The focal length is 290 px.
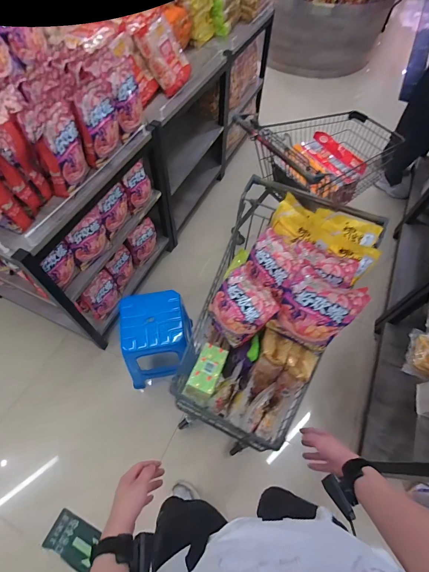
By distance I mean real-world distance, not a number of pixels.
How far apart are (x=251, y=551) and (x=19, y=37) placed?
168.4 cm

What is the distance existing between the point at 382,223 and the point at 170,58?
4.239 feet

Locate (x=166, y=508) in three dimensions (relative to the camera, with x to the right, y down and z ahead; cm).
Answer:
(-13.9, 64.1, 83.7)

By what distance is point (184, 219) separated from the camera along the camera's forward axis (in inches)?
88.19

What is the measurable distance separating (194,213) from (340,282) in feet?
5.654

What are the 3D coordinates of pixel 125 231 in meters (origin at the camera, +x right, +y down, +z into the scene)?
(-0.454, -0.278, 1.483)

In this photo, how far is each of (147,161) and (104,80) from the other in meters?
0.436

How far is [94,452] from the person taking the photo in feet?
6.131

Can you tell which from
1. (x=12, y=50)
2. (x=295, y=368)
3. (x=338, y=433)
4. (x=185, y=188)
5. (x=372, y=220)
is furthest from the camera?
(x=185, y=188)

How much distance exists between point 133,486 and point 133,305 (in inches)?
34.50

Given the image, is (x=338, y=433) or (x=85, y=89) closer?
(x=85, y=89)

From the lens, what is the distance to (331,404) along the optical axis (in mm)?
1604

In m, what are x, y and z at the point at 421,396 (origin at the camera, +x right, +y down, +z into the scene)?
(0.732, 0.393, 1.029)

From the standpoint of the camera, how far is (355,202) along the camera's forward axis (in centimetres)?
251.1

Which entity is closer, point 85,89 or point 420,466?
point 420,466

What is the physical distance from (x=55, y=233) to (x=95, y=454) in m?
1.554

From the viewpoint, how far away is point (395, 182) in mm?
2361

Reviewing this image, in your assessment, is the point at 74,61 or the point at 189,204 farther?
the point at 189,204

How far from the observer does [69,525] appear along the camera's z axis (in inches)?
51.15

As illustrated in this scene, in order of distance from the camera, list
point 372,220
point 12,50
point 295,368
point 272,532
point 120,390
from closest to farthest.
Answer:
1. point 272,532
2. point 295,368
3. point 372,220
4. point 12,50
5. point 120,390

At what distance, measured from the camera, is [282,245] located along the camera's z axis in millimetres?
858

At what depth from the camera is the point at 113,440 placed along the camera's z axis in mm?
1889

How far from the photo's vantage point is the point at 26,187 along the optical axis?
0.949m
